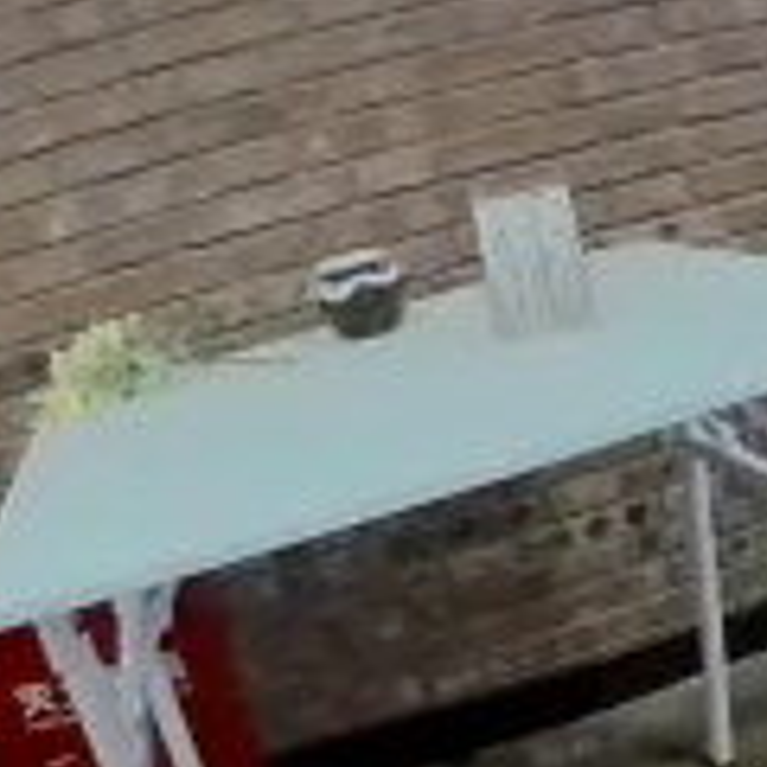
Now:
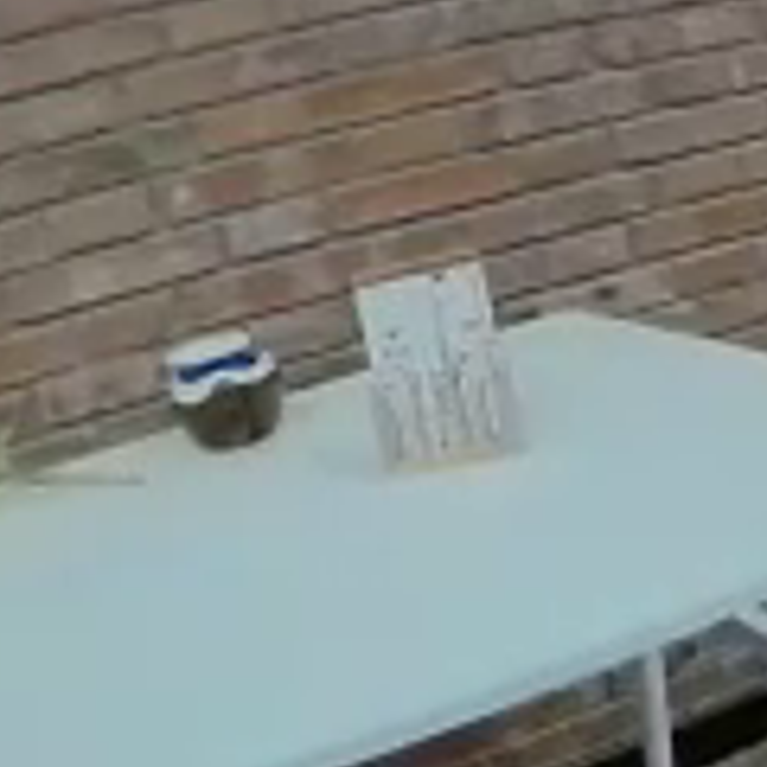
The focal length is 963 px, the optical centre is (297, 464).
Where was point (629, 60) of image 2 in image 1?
[689, 33]
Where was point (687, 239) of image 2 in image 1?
[739, 185]
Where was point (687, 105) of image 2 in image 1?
[738, 71]
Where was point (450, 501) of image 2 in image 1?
[545, 354]
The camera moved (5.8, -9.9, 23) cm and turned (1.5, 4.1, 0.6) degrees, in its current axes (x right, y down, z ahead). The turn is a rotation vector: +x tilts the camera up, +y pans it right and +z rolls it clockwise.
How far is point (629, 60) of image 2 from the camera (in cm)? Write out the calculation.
In image 1: (689, 33)
Lens distortion: too large to triangulate
Depth by eye ≈ 106.8 cm
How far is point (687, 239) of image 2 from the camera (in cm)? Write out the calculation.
In image 1: (739, 185)
Lens distortion: too large to triangulate
Depth by eye ≈ 113.8 cm
